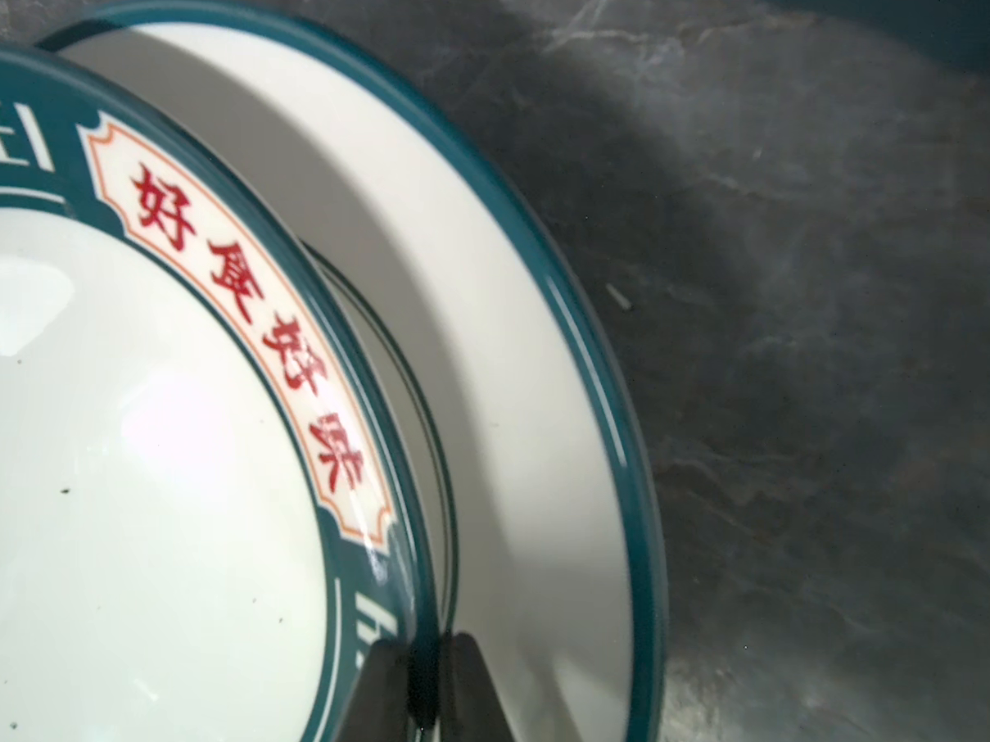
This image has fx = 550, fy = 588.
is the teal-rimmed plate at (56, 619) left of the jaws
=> yes
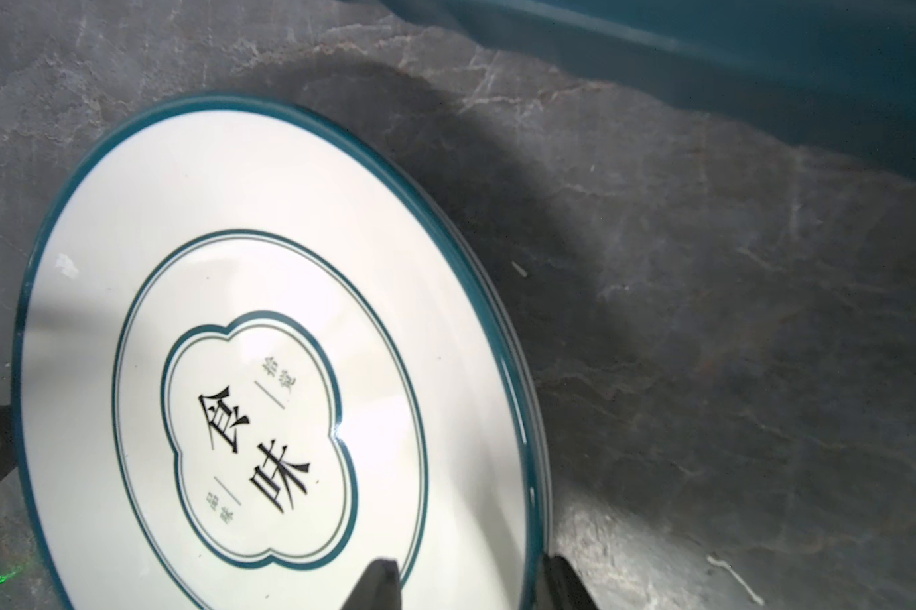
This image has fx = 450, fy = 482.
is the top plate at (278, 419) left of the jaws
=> yes
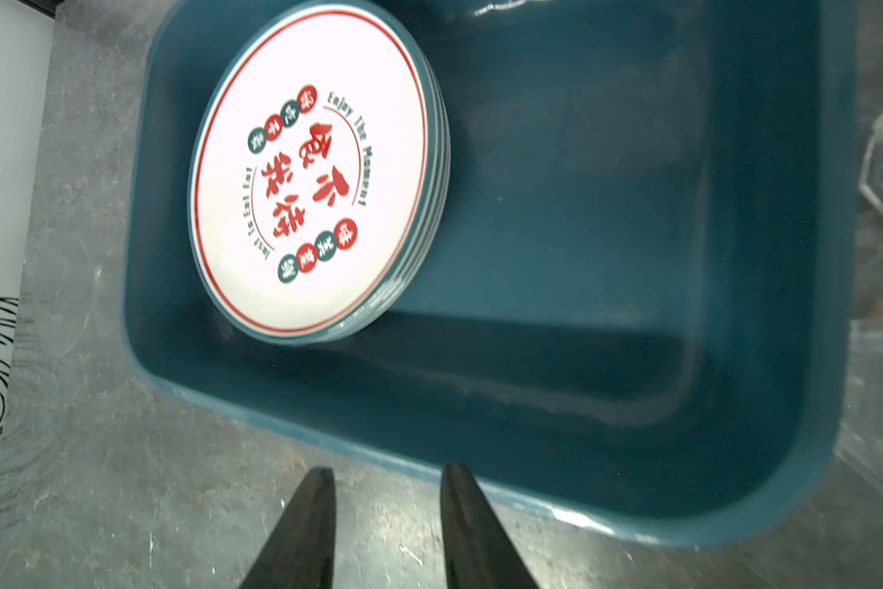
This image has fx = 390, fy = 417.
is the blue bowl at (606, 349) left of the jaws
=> no
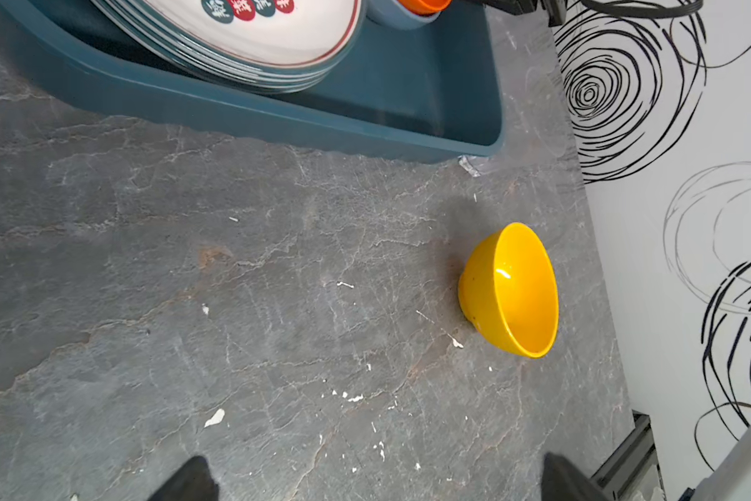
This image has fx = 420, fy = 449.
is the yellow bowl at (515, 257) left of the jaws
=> no
